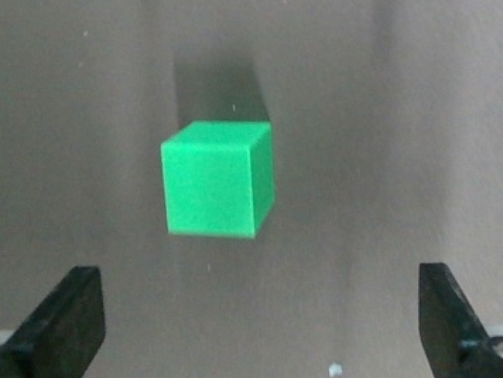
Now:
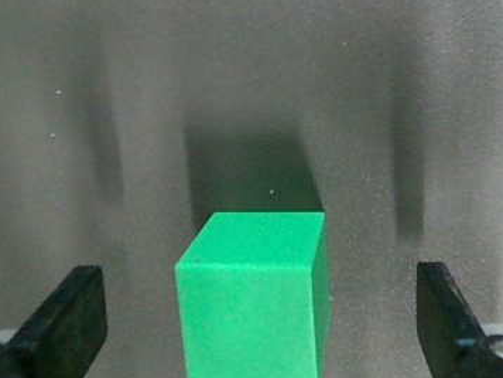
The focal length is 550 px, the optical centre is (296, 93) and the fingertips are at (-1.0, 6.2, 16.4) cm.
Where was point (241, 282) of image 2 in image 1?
[204, 159]
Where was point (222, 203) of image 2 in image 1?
[198, 114]
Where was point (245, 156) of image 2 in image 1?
[215, 80]
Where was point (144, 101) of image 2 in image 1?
[145, 39]
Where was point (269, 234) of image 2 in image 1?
[227, 131]
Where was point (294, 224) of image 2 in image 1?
[247, 128]
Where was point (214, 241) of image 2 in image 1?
[189, 134]
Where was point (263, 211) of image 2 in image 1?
[227, 121]
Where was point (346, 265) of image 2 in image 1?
[288, 164]
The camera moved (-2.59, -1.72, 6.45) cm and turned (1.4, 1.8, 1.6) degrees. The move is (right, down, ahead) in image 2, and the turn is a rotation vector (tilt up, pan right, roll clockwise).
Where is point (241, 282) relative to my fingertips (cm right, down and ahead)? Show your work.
Match in image 1: (204, 159)
Lens distortion: small
Without the rotation = (204, 159) rotated by (-1.4, -1.8, -1.6) degrees = (188, 176)
Parallax in y = 176 - 282 = -106 px
Pixels from centre = 176 - 93 = 83 px
Depth = (focal length * move down - pixels from centre * move ahead) / parallax = (550 * (-1.72) - 83 * 6.45) / (-106) = (-946 - 535.35) / (-106) = -1481.35 / (-106) = 14.0 cm
Right of the camera = (x - centre x) * depth / focal length = (241 - 296) * 14.0 / 550 = -1.4 cm
Down from the camera = (y - centre y) * depth / focal length = (282 - 93) * 14.0 / 550 = 4.8 cm
Offset = (right, down, depth) - fingertips = (-1.4, 4.8, 14.0) - (-1.0, 6.2, 16.4) = (-0.4, -1.4, -2.4) cm
If I closed now, would that point be between the fingertips? maybe
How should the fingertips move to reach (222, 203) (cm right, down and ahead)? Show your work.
Match in image 1: (198, 114)
Lens distortion: small
Without the rotation = (198, 114) rotated by (-1.4, -1.8, -1.6) degrees = (181, 131)
Parallax in y = 131 - 203 = -72 px
Pixels from centre = 131 - 93 = 38 px
Depth = (focal length * move down - pixels from centre * move ahead) / parallax = (550 * (-1.72) - 38 * 6.45) / (-72) = (-946 - 245.1) / (-72) = -1191.1 / (-72) = 16.5 cm
Right of the camera = (x - centre x) * depth / focal length = (222 - 296) * 16.5 / 550 = -2.2 cm
Down from the camera = (y - centre y) * depth / focal length = (203 - 93) * 16.5 / 550 = 3.3 cm
Offset = (right, down, depth) - fingertips = (-2.2, 3.3, 16.5) - (-1.0, 6.2, 16.4) = (-1.2, -2.9, 0.1) cm
If I closed now, would that point be between the fingertips? no
